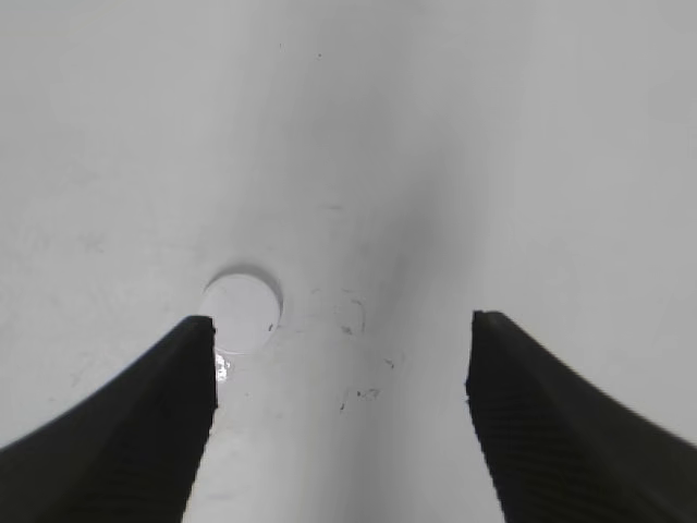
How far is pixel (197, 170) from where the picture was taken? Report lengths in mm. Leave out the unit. 251
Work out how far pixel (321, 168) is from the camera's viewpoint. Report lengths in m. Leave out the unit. 0.259
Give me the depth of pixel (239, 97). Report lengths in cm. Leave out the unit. 25.4
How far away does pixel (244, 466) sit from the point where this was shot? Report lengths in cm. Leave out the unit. 25.6
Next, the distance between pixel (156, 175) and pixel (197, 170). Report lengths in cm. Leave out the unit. 1.9
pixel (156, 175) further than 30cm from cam Nope.
